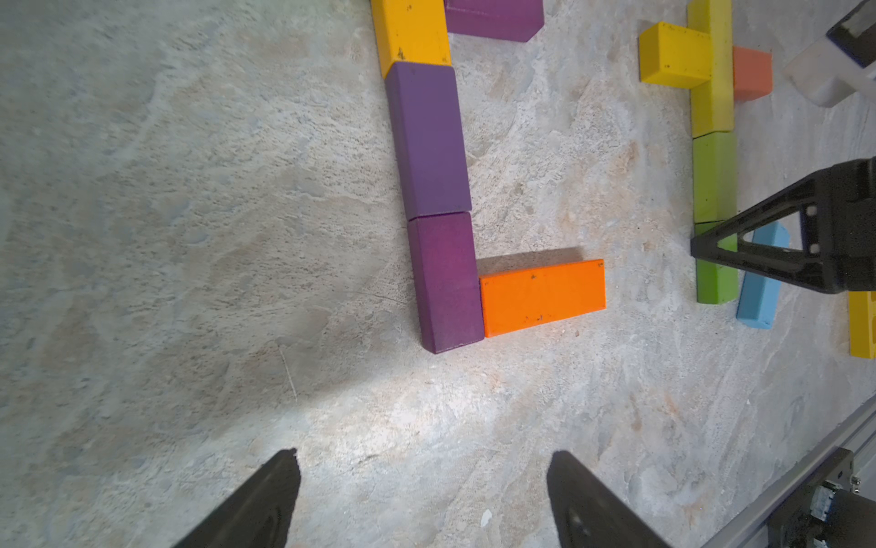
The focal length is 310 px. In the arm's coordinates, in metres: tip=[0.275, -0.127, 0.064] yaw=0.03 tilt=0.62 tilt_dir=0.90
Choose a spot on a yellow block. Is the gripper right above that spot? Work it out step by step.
Yellow block: at (409, 21)
Where the gripper would land: (380, 403)
Error right in the picture ~ 0.008 m
Error up in the picture ~ 0.153 m
Picture right, in the arm's axes = (cos(yaw), sin(yaw)) = (cos(0.03), sin(0.03)) = (1.000, 0.030)
Picture up, in the arm's axes = (-sin(yaw), cos(yaw)) = (-0.030, 1.000)
Move = error right * picture right + error up * picture up = 0.008 * (1.000, 0.030) + 0.153 * (-0.030, 1.000) = (0.003, 0.153) m
Goal = tip + move = (0.275, -0.127) + (0.003, 0.153) = (0.278, 0.026) m
Length of the move = sqrt(0.003**2 + 0.153**2) = 0.153 m
Lined up (within 0.02 m)? 0.153 >= 0.02, so no
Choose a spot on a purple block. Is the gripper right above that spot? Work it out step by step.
Purple block: at (439, 236)
Where the gripper would land: (380, 403)
Error right in the picture ~ 0.023 m
Error up in the picture ~ 0.071 m
Picture right, in the arm's axes = (cos(yaw), sin(yaw)) = (cos(0.03), sin(0.03)) = (1.000, 0.030)
Picture up, in the arm's axes = (-sin(yaw), cos(yaw)) = (-0.030, 1.000)
Move = error right * picture right + error up * picture up = 0.023 * (1.000, 0.030) + 0.071 * (-0.030, 1.000) = (0.021, 0.072) m
Goal = tip + move = (0.275, -0.127) + (0.021, 0.072) = (0.296, -0.055) m
Length of the move = sqrt(0.021**2 + 0.072**2) = 0.075 m
Lined up (within 0.02 m)? 0.075 >= 0.02, so no
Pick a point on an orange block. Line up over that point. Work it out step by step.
Orange block: at (527, 297)
Where the gripper would land: (380, 403)
Error right in the picture ~ 0.073 m
Error up in the picture ~ 0.045 m
Picture right, in the arm's axes = (cos(yaw), sin(yaw)) = (cos(0.03), sin(0.03)) = (1.000, 0.030)
Picture up, in the arm's axes = (-sin(yaw), cos(yaw)) = (-0.030, 1.000)
Move = error right * picture right + error up * picture up = 0.073 * (1.000, 0.030) + 0.045 * (-0.030, 1.000) = (0.072, 0.047) m
Goal = tip + move = (0.275, -0.127) + (0.072, 0.047) = (0.347, -0.080) m
Length of the move = sqrt(0.072**2 + 0.047**2) = 0.086 m
Lined up before the move (within 0.02 m)? 0.086 >= 0.02, so no
